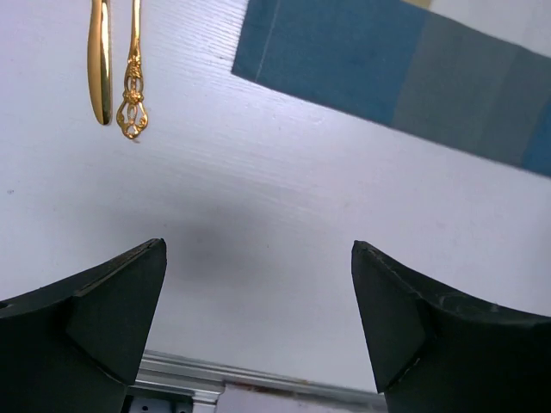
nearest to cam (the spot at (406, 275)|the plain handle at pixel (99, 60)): the spot at (406, 275)
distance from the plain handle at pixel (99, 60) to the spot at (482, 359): 31 centimeters
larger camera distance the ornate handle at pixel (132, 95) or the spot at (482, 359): the ornate handle at pixel (132, 95)
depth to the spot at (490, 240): 34 centimeters
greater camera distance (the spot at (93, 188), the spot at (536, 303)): the spot at (536, 303)
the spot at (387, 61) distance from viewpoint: 29 centimeters
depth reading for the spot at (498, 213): 34 centimeters
